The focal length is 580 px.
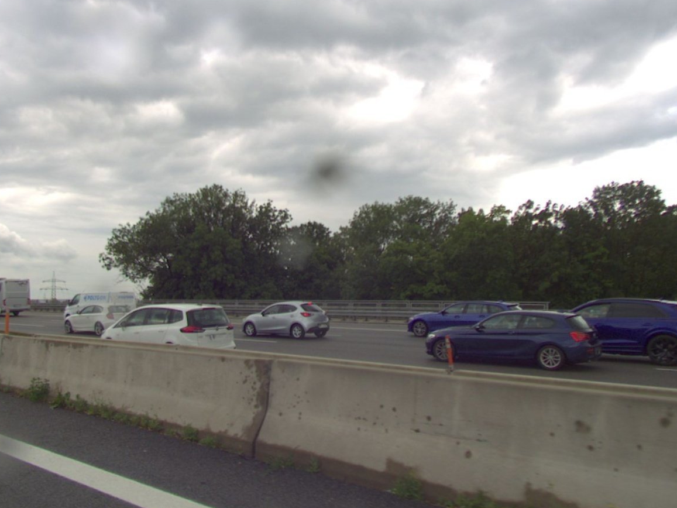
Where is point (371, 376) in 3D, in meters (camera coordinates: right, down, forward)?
(0.51, 1.88, 9.31)

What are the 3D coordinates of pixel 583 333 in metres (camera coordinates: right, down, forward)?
(5.57, 1.80, 14.21)

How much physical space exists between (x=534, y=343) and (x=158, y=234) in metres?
66.6

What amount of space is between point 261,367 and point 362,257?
6300 centimetres

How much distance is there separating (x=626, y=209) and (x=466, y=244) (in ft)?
60.5

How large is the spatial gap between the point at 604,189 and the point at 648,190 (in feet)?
15.7

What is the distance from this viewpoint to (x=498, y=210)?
74440 millimetres

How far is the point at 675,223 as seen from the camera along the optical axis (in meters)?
77.0

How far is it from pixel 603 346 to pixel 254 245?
2633 inches

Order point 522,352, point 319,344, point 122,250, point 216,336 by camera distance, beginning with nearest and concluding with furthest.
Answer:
point 216,336
point 522,352
point 319,344
point 122,250

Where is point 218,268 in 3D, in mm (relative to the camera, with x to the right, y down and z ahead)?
(-15244, 1818, 72600)

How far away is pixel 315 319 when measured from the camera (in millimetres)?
22704

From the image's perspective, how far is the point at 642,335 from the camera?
16.0 meters

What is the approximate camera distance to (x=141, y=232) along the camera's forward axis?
74.6m

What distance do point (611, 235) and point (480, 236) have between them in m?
16.1

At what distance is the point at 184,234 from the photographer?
78.0m

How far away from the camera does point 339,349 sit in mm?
19358

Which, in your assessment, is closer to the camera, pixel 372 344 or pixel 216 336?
pixel 216 336

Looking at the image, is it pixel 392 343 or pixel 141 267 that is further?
pixel 141 267

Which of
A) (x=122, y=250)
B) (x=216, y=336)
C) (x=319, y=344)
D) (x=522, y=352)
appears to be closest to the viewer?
(x=216, y=336)

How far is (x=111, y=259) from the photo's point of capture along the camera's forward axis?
73203mm

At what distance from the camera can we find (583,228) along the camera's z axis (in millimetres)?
75097

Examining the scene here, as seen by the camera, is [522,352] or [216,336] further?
[522,352]
